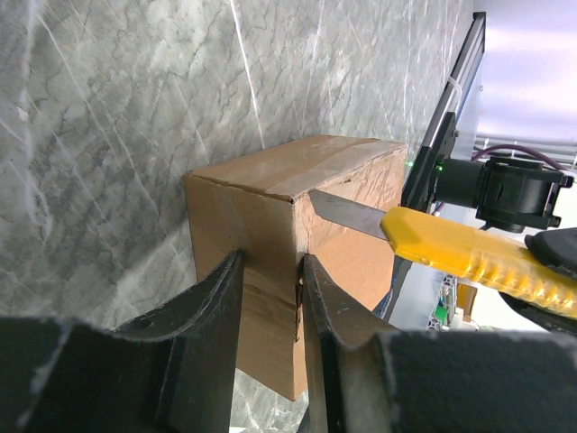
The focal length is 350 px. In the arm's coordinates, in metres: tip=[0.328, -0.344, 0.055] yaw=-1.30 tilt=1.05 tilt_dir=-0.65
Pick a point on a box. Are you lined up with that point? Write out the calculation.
Box: at (247, 202)
Where the gripper would land if it went straight down: (202, 236)
Gap right in the image ≈ -0.010 m, ignoring height (the point only appears right of the landing spot because of the viewpoint)
Gap up in the image ≈ 0.028 m
Image right, in the arm's axes = (cos(yaw), sin(yaw)) = (cos(-1.30), sin(-1.30)) = (0.267, -0.964)
Image up, in the arm's axes = (-sin(yaw), cos(yaw)) = (0.964, 0.267)
Move = gap right * image right + gap up * image up = -0.010 * (0.267, -0.964) + 0.028 * (0.964, 0.267) = (0.024, 0.017) m
New position = tip + move = (0.328, -0.344) + (0.024, 0.017) = (0.352, -0.327) m
Distance to move = sqrt(0.024^2 + 0.017^2) = 0.029 m
Lined up (within 0.02 m)? 0.029 >= 0.02, so no
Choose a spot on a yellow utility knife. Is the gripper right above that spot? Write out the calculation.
Yellow utility knife: at (460, 250)
Where the gripper would land if it went straight down: (202, 236)
Gap right in the image ≈ 0.004 m
Gap up in the image ≈ 0.023 m, ignoring height (the point only appears below the landing spot because of the viewpoint)
Image right, in the arm's axes = (cos(yaw), sin(yaw)) = (cos(-1.30), sin(-1.30)) = (0.267, -0.964)
Image up, in the arm's axes = (-sin(yaw), cos(yaw)) = (0.964, 0.267)
Move = gap right * image right + gap up * image up = 0.004 * (0.267, -0.964) + 0.023 * (0.964, 0.267) = (0.023, 0.002) m
New position = tip + move = (0.328, -0.344) + (0.023, 0.002) = (0.351, -0.342) m
Distance to move = sqrt(0.023^2 + 0.002^2) = 0.023 m
Lined up (within 0.02 m)? 0.023 >= 0.02, so no
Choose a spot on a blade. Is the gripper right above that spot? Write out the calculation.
Blade: at (363, 218)
Where the gripper would land if it went straight down: (202, 236)
Gap right in the image ≈ 0.006 m
Gap up in the image ≈ 0.025 m
Image right, in the arm's axes = (cos(yaw), sin(yaw)) = (cos(-1.30), sin(-1.30)) = (0.267, -0.964)
Image up, in the arm's axes = (-sin(yaw), cos(yaw)) = (0.964, 0.267)
Move = gap right * image right + gap up * image up = 0.006 * (0.267, -0.964) + 0.025 * (0.964, 0.267) = (0.026, 0.001) m
New position = tip + move = (0.328, -0.344) + (0.026, 0.001) = (0.354, -0.343) m
Distance to move = sqrt(0.026^2 + 0.001^2) = 0.026 m
Lined up (within 0.02 m)? 0.026 >= 0.02, so no
